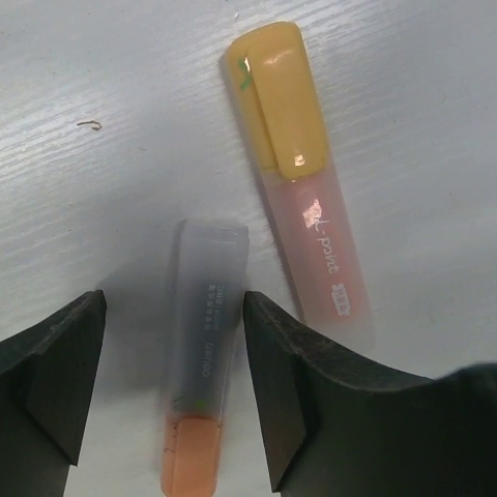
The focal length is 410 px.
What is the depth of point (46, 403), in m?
0.092
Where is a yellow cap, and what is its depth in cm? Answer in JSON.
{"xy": [267, 59], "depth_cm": 11.5}
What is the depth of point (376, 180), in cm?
14.2
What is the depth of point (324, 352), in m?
0.088
